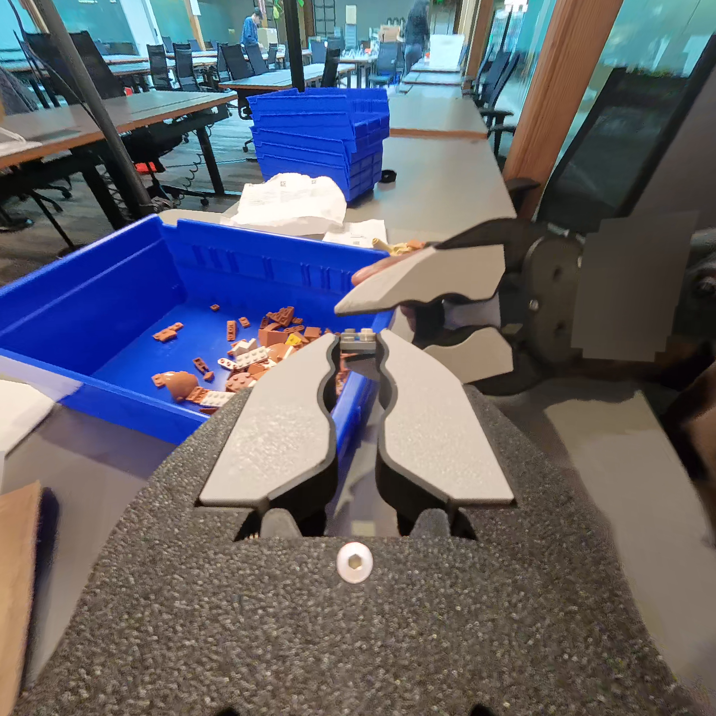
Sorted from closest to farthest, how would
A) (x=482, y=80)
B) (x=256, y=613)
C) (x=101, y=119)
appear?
(x=256, y=613), (x=101, y=119), (x=482, y=80)

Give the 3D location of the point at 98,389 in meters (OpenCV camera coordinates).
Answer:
(-0.155, 0.019, 0.179)

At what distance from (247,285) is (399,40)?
660.7 centimetres

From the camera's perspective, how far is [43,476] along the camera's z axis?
9.50 inches

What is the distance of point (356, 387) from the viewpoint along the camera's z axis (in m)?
0.241

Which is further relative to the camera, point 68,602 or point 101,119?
point 101,119

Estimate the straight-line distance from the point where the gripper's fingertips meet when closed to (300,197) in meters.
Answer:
0.543

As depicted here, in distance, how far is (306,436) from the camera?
0.254ft

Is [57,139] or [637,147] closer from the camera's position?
[637,147]

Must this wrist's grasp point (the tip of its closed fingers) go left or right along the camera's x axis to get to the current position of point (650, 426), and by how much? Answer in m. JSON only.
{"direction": "right", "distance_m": 0.268}

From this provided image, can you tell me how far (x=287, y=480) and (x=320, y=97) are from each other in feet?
2.765

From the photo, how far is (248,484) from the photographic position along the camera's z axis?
6.6 cm

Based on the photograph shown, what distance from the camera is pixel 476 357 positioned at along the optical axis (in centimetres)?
15.9

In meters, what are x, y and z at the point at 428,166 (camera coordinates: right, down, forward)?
(0.255, -0.689, 1.083)

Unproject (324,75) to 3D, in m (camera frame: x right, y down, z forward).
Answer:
(-0.368, -3.143, 3.347)

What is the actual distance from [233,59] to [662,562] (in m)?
5.269

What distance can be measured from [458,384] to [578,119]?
370.8cm

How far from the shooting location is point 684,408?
278 millimetres

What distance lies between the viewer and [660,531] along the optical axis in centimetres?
21.6

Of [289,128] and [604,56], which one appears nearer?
[289,128]

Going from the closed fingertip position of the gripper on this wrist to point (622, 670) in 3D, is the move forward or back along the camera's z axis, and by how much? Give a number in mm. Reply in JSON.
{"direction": "back", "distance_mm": 105}

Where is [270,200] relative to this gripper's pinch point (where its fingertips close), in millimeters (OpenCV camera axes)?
(-172, -301, 446)

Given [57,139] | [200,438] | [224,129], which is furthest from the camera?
[224,129]

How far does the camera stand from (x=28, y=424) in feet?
0.880

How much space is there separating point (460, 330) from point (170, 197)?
3.329 meters

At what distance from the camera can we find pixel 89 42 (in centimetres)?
210.6
